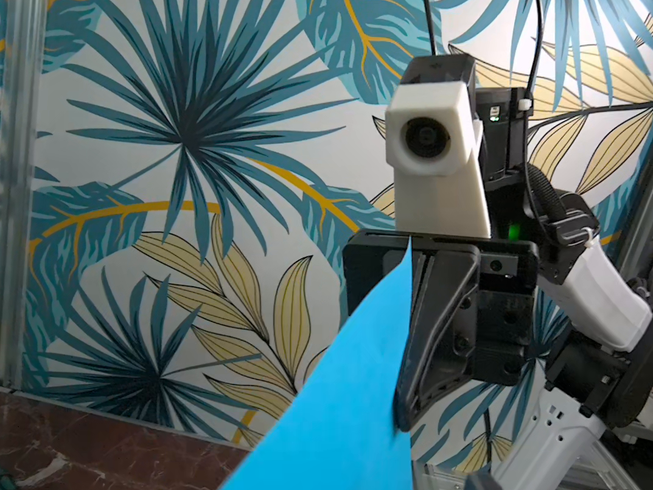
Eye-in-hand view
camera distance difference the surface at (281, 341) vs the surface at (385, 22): 0.122 m.
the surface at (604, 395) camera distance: 0.413 m.
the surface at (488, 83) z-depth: 0.648 m.
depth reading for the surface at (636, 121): 0.649 m.
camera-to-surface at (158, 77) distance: 0.688 m.
